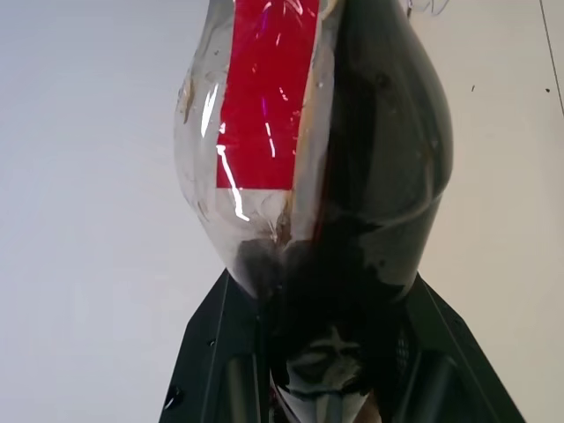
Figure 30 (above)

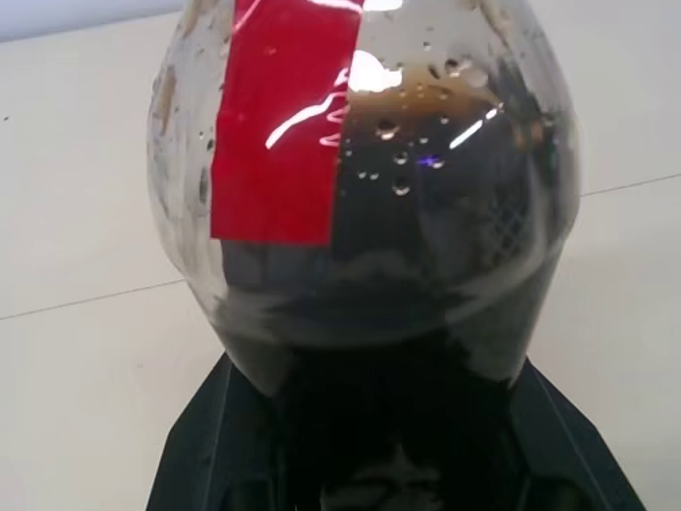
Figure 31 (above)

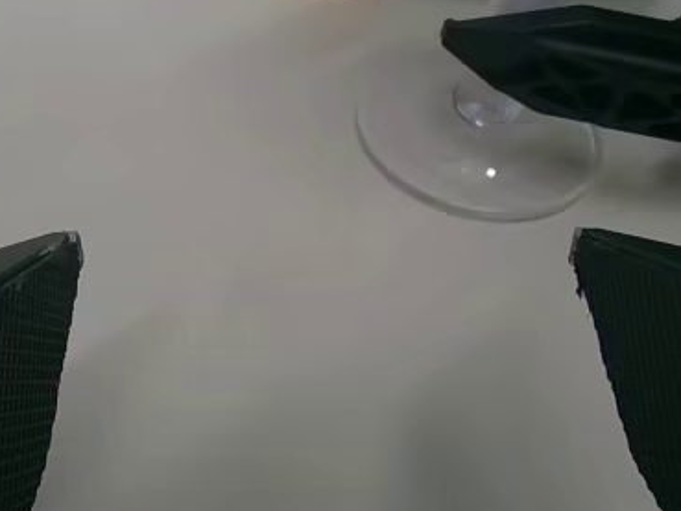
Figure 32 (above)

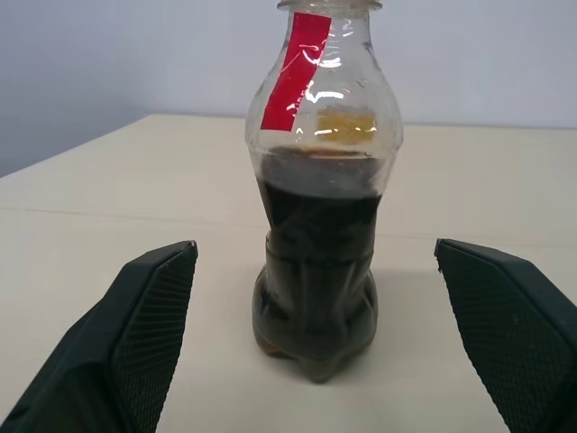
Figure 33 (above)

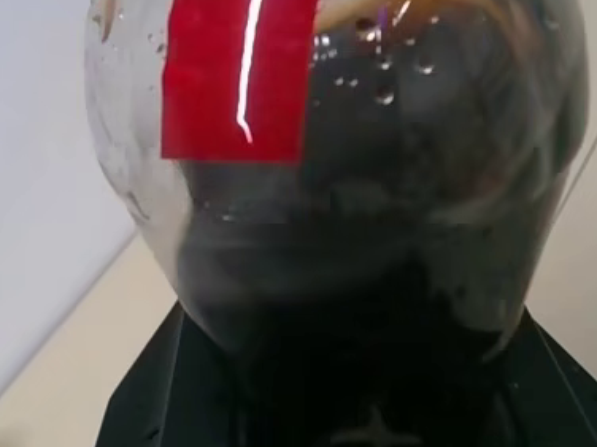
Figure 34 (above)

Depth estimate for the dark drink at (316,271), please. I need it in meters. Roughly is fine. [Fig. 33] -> 0.14 m.
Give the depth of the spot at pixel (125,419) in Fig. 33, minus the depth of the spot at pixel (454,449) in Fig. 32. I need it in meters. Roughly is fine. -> -0.08 m.
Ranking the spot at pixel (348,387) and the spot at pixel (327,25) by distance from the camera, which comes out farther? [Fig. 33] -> The spot at pixel (348,387).
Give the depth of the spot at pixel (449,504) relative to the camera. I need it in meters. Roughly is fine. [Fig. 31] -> 0.07 m.
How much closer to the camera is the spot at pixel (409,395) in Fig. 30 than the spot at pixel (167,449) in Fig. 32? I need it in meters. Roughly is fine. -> 0.07 m.
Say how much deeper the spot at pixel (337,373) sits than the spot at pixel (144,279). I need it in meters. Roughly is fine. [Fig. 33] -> 0.09 m.
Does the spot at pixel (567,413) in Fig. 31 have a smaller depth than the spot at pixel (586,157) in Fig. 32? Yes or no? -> Yes.
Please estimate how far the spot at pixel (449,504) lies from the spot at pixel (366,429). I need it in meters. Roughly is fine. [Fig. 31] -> 0.02 m.
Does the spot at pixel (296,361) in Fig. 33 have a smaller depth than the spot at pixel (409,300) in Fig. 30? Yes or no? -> No.
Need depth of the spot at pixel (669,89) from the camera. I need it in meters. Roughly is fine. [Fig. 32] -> 0.16 m.
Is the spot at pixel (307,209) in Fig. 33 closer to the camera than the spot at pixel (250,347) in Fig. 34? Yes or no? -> No.
